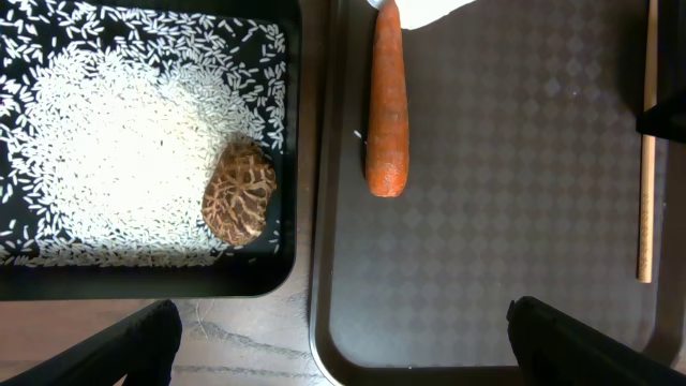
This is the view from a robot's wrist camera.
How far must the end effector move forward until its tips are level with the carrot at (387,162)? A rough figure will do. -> 139 millimeters
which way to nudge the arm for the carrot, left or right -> right
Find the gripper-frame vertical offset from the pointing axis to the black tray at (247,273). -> down: 79 millimeters
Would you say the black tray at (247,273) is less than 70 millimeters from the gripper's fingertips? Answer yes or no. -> no
